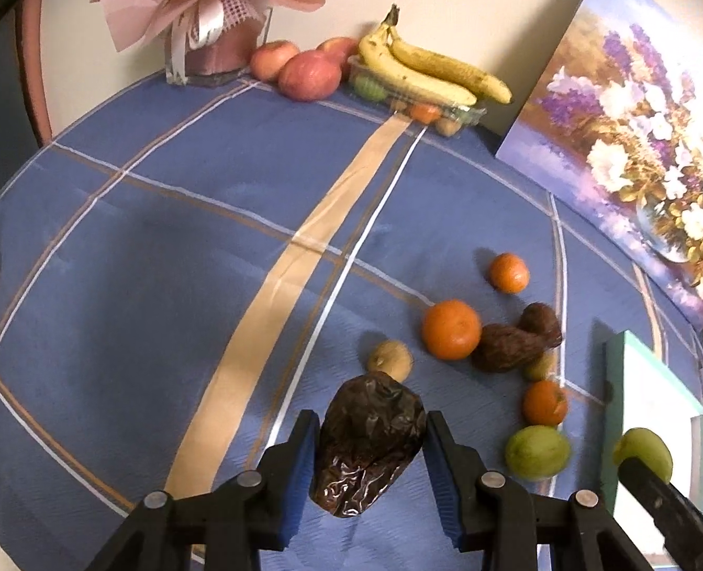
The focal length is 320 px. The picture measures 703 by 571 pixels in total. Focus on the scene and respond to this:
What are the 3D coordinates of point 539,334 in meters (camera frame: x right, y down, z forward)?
(0.145, 0.033, 0.216)

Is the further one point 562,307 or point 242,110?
point 242,110

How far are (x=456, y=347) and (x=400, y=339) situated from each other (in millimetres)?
38

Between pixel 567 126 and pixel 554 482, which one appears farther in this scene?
pixel 567 126

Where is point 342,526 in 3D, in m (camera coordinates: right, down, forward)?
(-0.007, 0.126, 0.136)

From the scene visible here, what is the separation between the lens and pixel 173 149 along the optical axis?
267 mm

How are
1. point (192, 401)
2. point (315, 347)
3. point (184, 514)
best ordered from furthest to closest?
point (315, 347)
point (192, 401)
point (184, 514)

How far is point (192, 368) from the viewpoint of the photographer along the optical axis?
0.166 metres

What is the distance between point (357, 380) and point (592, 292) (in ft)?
1.080

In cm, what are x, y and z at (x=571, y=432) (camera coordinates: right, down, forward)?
(17.9, 11.2, 19.5)

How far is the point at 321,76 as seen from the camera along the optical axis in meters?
0.330

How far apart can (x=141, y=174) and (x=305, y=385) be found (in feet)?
0.809

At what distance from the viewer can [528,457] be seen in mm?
152

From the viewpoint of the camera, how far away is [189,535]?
0.170ft

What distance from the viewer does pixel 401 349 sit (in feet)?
0.595

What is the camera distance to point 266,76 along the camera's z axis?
363 millimetres

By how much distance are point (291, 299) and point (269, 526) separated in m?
0.157

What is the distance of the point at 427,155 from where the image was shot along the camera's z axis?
1.112 feet

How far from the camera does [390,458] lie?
92mm

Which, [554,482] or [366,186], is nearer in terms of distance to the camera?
[554,482]

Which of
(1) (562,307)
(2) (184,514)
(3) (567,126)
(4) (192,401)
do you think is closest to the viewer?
(2) (184,514)

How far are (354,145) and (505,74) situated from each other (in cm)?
29.1

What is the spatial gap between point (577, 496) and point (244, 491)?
0.277 feet
